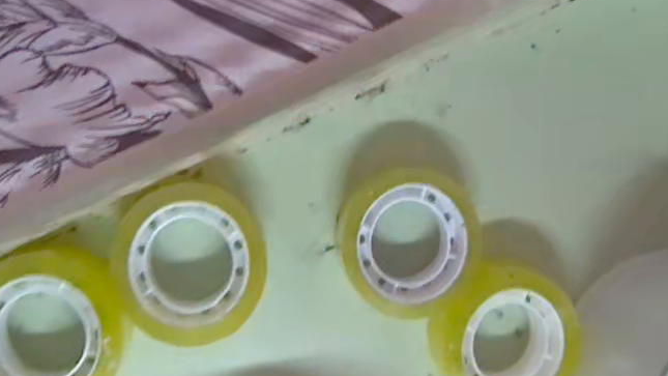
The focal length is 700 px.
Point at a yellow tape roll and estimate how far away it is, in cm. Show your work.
Pixel: (190, 313)
Opposite edges: (117, 286), (261, 238)
Size in pixels = sqrt((261 - 117)^2 + (286 - 238)^2) = 152 px
Real size ≈ 4.4 cm
Distance from the camera = focal length * real size / size in pixels = 700 * 4.4 / 152 = 20.3 cm
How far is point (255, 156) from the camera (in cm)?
22.5
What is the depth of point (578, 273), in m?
0.248
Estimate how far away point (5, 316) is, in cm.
20.9
